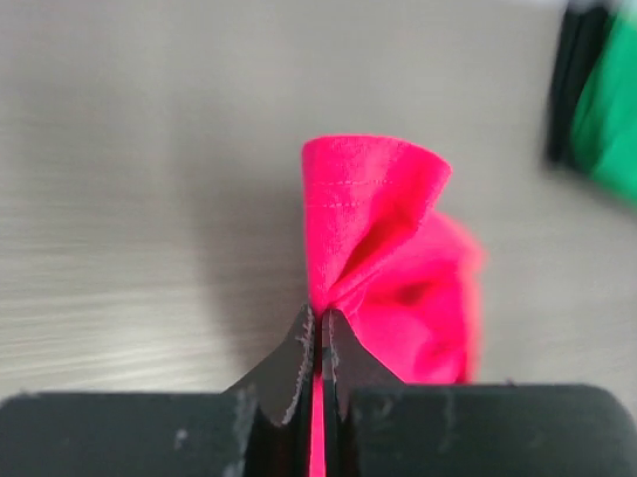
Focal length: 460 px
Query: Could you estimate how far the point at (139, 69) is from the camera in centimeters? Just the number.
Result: 39.1
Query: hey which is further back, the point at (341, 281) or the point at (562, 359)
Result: point at (562, 359)
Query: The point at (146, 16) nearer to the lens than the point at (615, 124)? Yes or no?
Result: yes
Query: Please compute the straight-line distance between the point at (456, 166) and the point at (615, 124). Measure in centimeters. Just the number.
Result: 19.2
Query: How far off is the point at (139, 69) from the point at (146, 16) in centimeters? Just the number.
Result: 4.5
